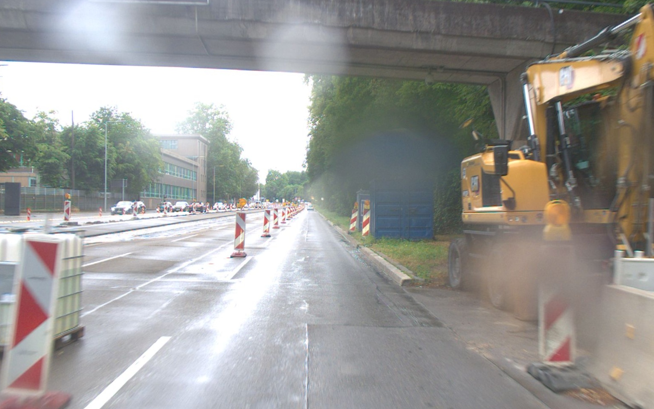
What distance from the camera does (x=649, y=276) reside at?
21.4ft

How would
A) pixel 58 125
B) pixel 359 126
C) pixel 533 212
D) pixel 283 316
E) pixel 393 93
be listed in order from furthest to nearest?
pixel 58 125, pixel 359 126, pixel 393 93, pixel 533 212, pixel 283 316

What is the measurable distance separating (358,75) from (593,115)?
734cm

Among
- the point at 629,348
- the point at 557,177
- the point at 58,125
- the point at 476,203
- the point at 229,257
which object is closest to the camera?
the point at 629,348

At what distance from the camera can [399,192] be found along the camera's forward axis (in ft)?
88.6

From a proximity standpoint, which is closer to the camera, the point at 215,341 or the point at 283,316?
the point at 215,341

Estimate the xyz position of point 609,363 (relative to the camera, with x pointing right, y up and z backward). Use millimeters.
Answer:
(2321, -1250, -5660)

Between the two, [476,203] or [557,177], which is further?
[476,203]

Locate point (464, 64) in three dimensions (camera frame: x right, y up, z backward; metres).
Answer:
(3.20, 3.09, -15.91)

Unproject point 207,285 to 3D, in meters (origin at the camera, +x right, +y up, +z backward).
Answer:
(-2.27, -1.47, -13.03)

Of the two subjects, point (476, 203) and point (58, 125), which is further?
point (58, 125)

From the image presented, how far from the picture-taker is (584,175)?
1146cm

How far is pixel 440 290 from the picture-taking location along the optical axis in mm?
13140

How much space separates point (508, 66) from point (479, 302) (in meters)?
6.51

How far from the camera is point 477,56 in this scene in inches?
591

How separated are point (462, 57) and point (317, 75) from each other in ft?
14.0

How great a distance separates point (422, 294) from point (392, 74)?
6.83m

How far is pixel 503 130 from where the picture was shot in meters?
16.7

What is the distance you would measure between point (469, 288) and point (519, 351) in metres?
5.50

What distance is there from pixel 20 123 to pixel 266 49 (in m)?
48.2

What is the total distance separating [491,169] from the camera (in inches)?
444

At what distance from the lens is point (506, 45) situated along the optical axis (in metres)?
14.7

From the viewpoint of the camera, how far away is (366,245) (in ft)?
81.4
